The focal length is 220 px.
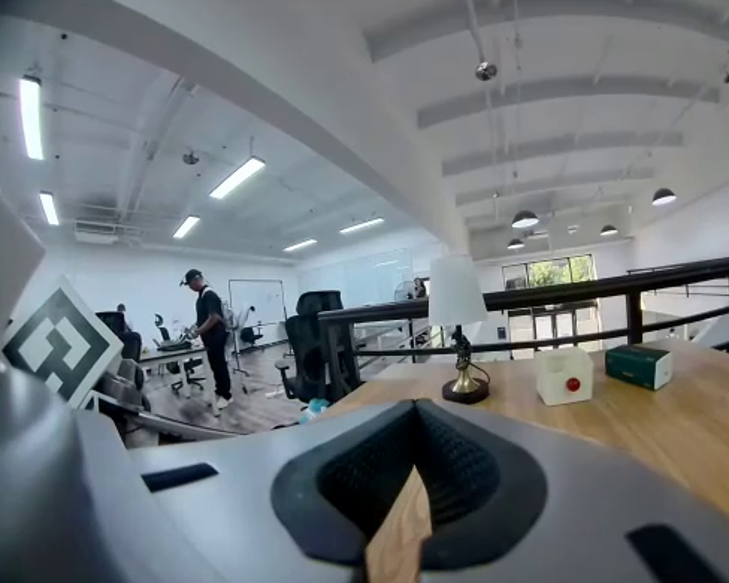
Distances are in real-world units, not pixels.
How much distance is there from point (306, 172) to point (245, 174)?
1.67 m

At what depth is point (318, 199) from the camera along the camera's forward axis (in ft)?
17.35

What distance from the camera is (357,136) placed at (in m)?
1.69

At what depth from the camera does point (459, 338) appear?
55.3 cm

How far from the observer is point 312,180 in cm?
447.8

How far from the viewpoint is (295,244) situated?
6.50 metres

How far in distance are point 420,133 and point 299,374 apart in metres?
3.80

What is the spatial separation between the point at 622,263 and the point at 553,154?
3990 millimetres

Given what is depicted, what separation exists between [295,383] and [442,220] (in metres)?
3.68

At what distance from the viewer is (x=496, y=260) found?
5.67 meters

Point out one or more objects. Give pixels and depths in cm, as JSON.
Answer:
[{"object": "person", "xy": [209, 338], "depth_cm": 259.5}]

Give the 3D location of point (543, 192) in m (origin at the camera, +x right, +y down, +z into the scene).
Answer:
(4.161, -2.455, 4.084)

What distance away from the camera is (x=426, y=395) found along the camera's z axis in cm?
59.9

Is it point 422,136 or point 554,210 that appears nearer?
point 422,136

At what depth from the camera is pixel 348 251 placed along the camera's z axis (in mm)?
6480

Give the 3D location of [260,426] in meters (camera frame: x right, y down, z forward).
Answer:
(-1.057, 1.296, 1.996)

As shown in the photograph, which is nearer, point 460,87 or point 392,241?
point 460,87

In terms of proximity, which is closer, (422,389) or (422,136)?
(422,389)
